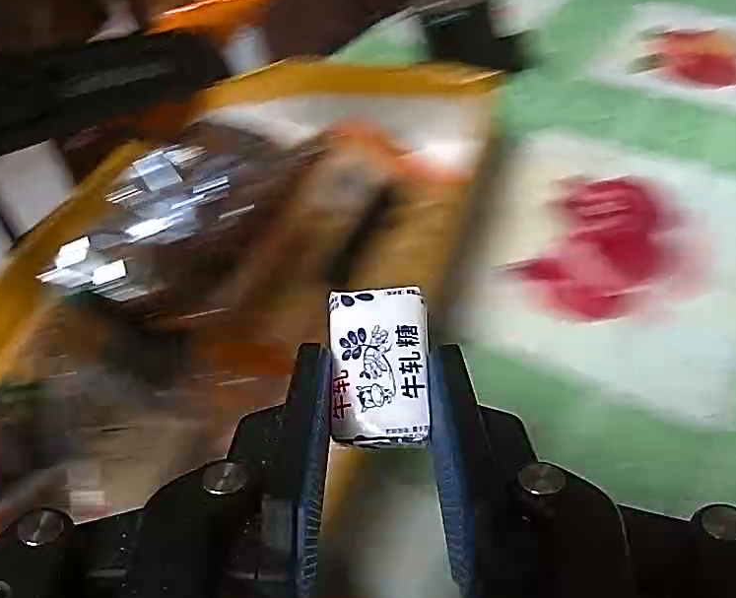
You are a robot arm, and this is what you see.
Q1. Estimate the distance from the camera to pixel column 474, row 540. (Unit: centimetres) Round it.
A1. That's 8 centimeters.

Q2. i need the depth for pixel column 699, row 213
(Unit: centimetres) Round it.
A2. It's roughly 24 centimeters from the lens.

Q3. i need the depth for pixel column 635, row 529
(Unit: centimetres) Round it.
A3. Somewhere near 8 centimeters.

Q4. Which lies at a shorter distance from the camera: pixel column 278, row 557 or pixel column 173, row 241?
A4. It's pixel column 278, row 557.

Q5. Find the depth of pixel column 433, row 392. (Unit: centimetres) Round it.
A5. Somewhere near 12 centimeters.

Q6. Quick sanity check: pixel column 379, row 595 more than 40 centimeters out from the camera?
A6. Nope.

